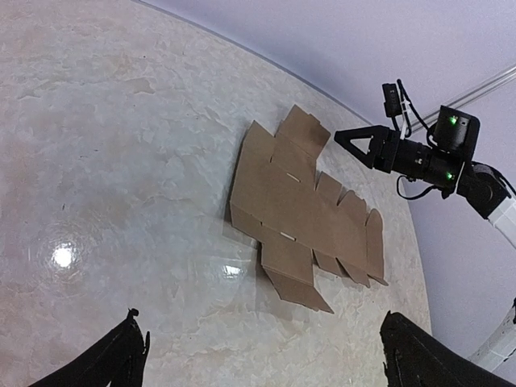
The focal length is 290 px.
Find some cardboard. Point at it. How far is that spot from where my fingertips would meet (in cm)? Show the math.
Where the fingertips would meet: at (262, 334), depth ≈ 9.4 cm
Cardboard: at (300, 222), depth ≈ 43.3 cm
Ahead = object depth - fingertip depth = 43.3 - 9.4 = 33.9 cm
Right of the fingertips ≈ 6.2 cm
Down from the fingertips ≈ -0.8 cm
Total distance = sqrt(ahead^2 + right^2 + down^2) = sqrt(33.9^2 + 6.2^2 + (-0.8)^2) = 34.5 cm
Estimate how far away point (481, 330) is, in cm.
56.4
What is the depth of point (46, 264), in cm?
20.1
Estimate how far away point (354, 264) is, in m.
0.484
